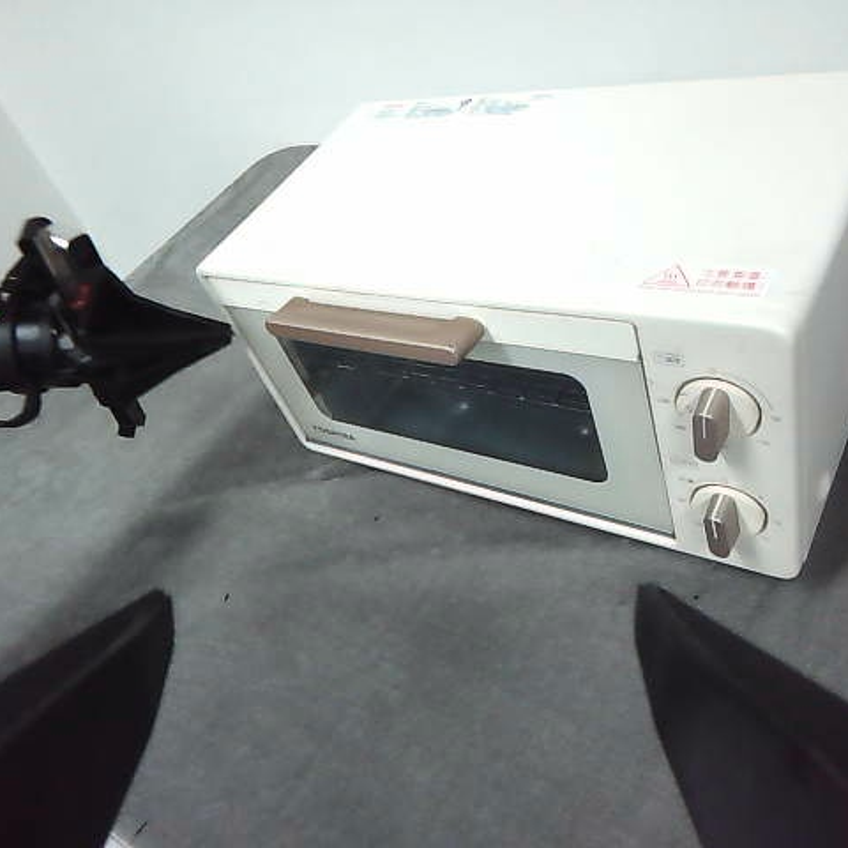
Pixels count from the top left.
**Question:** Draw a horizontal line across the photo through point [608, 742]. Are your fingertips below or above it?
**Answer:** The fingertips appear above point [608, 742] in the photo.

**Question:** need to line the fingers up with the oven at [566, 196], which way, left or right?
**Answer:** Right, I think.

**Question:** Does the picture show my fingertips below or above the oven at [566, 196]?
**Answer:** In the picture, the fingertips are below the oven at [566, 196].

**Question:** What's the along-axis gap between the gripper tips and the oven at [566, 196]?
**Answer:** Estimated 13.3 inches.

